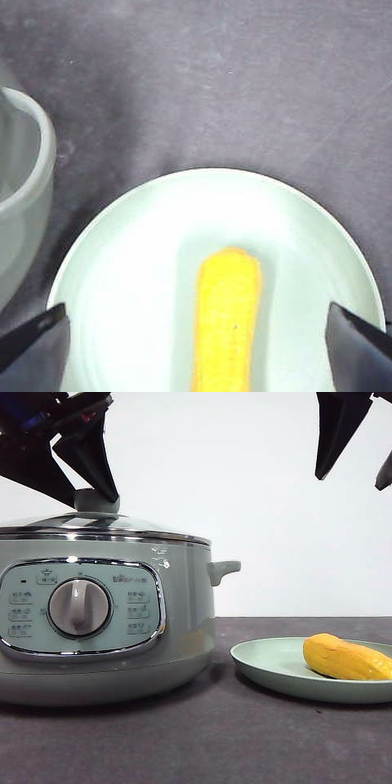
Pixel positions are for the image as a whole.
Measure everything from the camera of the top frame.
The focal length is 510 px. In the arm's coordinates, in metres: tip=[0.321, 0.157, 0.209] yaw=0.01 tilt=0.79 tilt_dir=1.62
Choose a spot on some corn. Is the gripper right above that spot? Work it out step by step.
Corn: pixel (224, 344)
Going straight down, the gripper lands at: (204, 383)
Offset right in the image ~ 0.011 m
Offset up in the image ~ 0.020 m
Image right, in the arm's axes = (cos(yaw), sin(yaw)) = (cos(0.01), sin(0.01)) = (1.000, 0.010)
Image up, in the arm's axes = (-sin(yaw), cos(yaw)) = (-0.010, 1.000)
Move = offset right * image right + offset up * image up = 0.011 * (1.000, 0.010) + 0.020 * (-0.010, 1.000) = (0.011, 0.020) m
Target = tip + move = (0.321, 0.157) + (0.011, 0.020) = (0.332, 0.177) m
Distance to move = sqrt(0.011**2 + 0.020**2) = 0.023 m
Lined up (within 0.02 m)? 0.023 >= 0.02, so no
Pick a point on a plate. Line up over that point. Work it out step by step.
Plate: pixel (123, 311)
Going straight down, the gripper lands at: (204, 383)
Offset right in the image ~ -0.053 m
Offset up in the image ~ 0.047 m
Image right, in the arm's axes = (cos(yaw), sin(yaw)) = (cos(0.01), sin(0.01)) = (1.000, 0.010)
Image up, in the arm's axes = (-sin(yaw), cos(yaw)) = (-0.010, 1.000)
Move = offset right * image right + offset up * image up = -0.053 * (1.000, 0.010) + 0.047 * (-0.010, 1.000) = (-0.053, 0.046) m
Target = tip + move = (0.321, 0.157) + (-0.053, 0.046) = (0.268, 0.203) m
Distance to move = sqrt((-0.053)**2 + 0.046**2) = 0.070 m
Already lined up (within 0.02 m)? 0.070 >= 0.02, so no
